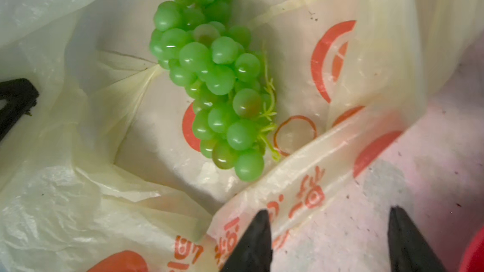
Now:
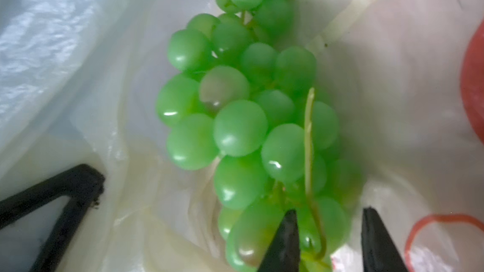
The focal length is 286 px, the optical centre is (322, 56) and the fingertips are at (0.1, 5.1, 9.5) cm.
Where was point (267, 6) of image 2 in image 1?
[216, 4]
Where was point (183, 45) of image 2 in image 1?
[166, 15]
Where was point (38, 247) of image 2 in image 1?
out of view
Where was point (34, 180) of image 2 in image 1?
out of view
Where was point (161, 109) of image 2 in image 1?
[152, 46]
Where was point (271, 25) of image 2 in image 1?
[214, 11]
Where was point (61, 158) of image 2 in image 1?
[5, 71]
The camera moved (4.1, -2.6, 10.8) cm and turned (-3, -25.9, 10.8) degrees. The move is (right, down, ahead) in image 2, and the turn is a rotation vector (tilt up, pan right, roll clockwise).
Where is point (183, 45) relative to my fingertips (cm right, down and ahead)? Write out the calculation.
Same point in image 1: (166, 15)
Lens distortion: small
With the camera's turn undone = (166, 15) rotated by (3, 25.9, -10.8) degrees = (302, 21)
Disparity in x = 302 - 183 = 119 px
Pixels from centre = 302 - 322 = -20 px
Depth = (focal length · move right - pixels from centre · move ahead) / disparity = (286 · 4.1 - (-20) · 10.8) / 119 = (1172.6 - (-216)) / 119 = 1388.6 / 119 = 11.7 cm
Right of the camera = (x - centre x) · depth / focal length = (183 - 322) · 11.7 / 286 = -5.7 cm
Down from the camera = (y - centre y) · depth / focal length = (45 - 56) · 11.7 / 286 = -0.4 cm
From the fingertips = (right, down, depth) - fingertips = (-5.7, -0.4, 11.7) - (0.1, 5.1, 9.5) = (-5.8, -5.5, 2.2) cm
Between the fingers? no
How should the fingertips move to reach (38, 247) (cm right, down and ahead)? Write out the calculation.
Same point in image 1: out of view, so can't triangulate
Depth ≈ 15.1 cm
Right of the camera ≈ -15.1 cm
Down from the camera ≈ 9.4 cm
From the fingertips = (right, down, depth) - fingertips = (-15.1, 9.4, 15.1) - (0.1, 5.1, 9.5) = (-15.2, 4.3, 5.6) cm
Between the fingers? no
